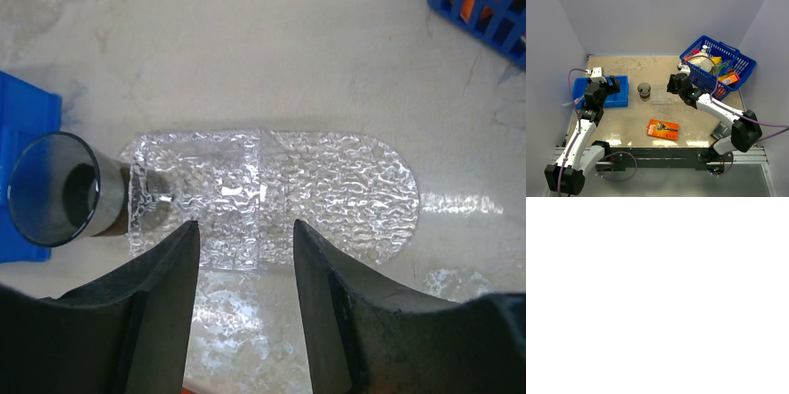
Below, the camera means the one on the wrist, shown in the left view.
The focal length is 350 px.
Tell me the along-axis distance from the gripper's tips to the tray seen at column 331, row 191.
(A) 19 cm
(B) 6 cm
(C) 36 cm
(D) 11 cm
D
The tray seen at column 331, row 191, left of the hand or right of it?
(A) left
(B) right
B
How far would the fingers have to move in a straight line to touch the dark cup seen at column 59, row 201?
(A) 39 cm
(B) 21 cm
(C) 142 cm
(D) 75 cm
B
